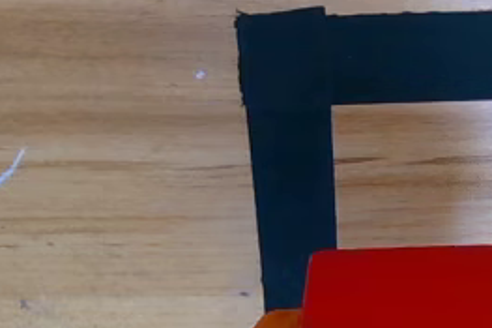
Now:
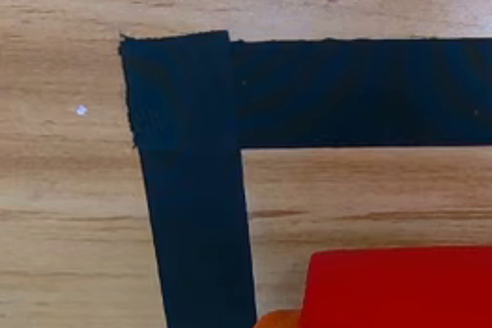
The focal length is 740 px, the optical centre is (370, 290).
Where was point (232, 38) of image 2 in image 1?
[327, 12]
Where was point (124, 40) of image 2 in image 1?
[239, 15]
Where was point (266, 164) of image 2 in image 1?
[351, 117]
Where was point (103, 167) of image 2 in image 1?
[215, 123]
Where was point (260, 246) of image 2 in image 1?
[343, 188]
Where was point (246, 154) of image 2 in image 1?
[335, 110]
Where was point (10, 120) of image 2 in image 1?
[139, 84]
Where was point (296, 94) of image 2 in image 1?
[378, 58]
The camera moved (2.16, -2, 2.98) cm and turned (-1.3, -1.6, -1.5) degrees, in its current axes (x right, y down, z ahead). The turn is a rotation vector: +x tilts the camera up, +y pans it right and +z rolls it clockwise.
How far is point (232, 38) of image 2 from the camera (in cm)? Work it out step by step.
Same point in image 1: (327, 12)
Lens distortion: small
Without the rotation = (327, 12) rotated by (1.3, 1.6, 1.5) degrees = (355, -8)
Disparity in x = 355 - 232 = 123 px
Pixels from centre = 355 - 370 = -15 px
Depth = (focal length * move right - pixels from centre * move ahead) / disparity = (740 * 2.16 - (-15) * 2.98) / 123 = (1598.4 - (-44.7)) / 123 = 1643.1 / 123 = 13.4 cm
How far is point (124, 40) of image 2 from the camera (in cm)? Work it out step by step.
Same point in image 1: (239, 15)
Lens distortion: small
Without the rotation = (239, 15) rotated by (1.3, 1.6, 1.5) degrees = (267, -6)
Disparity in x = 267 - 124 = 143 px
Pixels from centre = 267 - 370 = -103 px
Depth = (focal length * move right - pixels from centre * move ahead) / disparity = (740 * 2.16 - (-103) * 2.98) / 143 = (1598.4 - (-306.94)) / 143 = 1905.34 / 143 = 13.3 cm
